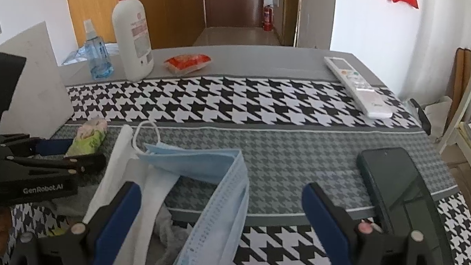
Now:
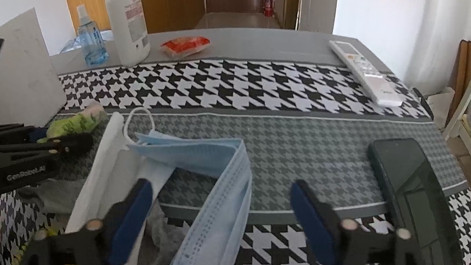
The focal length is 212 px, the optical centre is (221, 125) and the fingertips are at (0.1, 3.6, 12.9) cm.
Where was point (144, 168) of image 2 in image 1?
[151, 175]
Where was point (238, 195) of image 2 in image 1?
[237, 199]
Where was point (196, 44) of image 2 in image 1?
[198, 61]
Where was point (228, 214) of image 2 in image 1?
[228, 215]
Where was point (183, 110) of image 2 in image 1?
[186, 124]
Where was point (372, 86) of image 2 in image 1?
[364, 99]
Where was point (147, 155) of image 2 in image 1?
[154, 164]
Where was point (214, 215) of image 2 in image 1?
[215, 216]
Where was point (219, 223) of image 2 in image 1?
[220, 223]
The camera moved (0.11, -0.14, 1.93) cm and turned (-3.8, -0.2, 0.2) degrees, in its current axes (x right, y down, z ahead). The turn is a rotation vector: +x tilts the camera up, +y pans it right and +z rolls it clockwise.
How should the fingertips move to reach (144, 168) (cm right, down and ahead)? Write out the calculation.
Match in image 1: (151, 175)
Lens distortion: small
Without the rotation = (151, 175) rotated by (3.8, 0.2, -0.2) degrees = (153, 161)
Disparity in x = 153 - 144 = 9 px, too small to triangulate
Depth ≈ 15.5 cm
Right of the camera ≈ -6.0 cm
Down from the camera ≈ 3.3 cm
Offset = (right, down, depth) - fingertips = (-6.0, 3.3, 15.5) - (0.1, 3.6, 12.9) = (-6.1, -0.3, 2.6) cm
If I closed now, would that point be between the fingertips? no
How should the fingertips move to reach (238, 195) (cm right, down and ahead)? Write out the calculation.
Match in image 1: (237, 199)
Lens distortion: small
Without the rotation = (237, 199) rotated by (3.8, 0.2, -0.2) degrees = (238, 184)
Disparity in y = 184 - 195 = -11 px
Pixels from centre = 184 - 125 = 59 px
Depth = (focal length × move down - pixels from centre × move ahead) / disparity = (212 × (-0.14) - 59 × 1.93) / (-11) = (-29.68 - 113.87) / (-11) = -143.55 / (-11) = 13.1 cm
Right of the camera ≈ 1.1 cm
Down from the camera ≈ 4.5 cm
Offset = (right, down, depth) - fingertips = (1.1, 4.5, 13.1) - (0.1, 3.6, 12.9) = (1.0, 0.9, 0.2) cm
If I closed now, would that point be between the fingertips? yes
